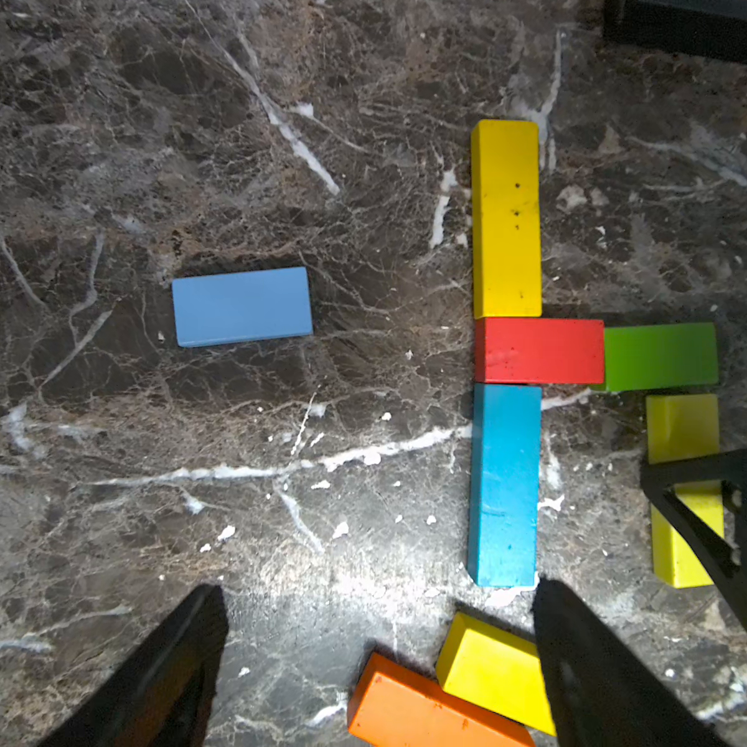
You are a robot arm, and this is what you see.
To bring the jaws onto the pale-blue block near column 236, row 307 vertically in the wrist view, the gripper should travel 2 cm up.
The side offset from the fingertips to the pale-blue block near column 236, row 307 works out to 6 cm left.
Depth-wise, along the approach, the pale-blue block near column 236, row 307 lies in front of the fingers by 12 cm.
In the plane perpendicular to the gripper's axis, the tool must move to align with the red block near column 526, row 351 by 7 cm right and 0 cm up.
With respect to the fingers, the short green block near column 659, row 356 is located on the right.
Seen from the camera, the short green block near column 659, row 356 lies at a depth of 21 cm.
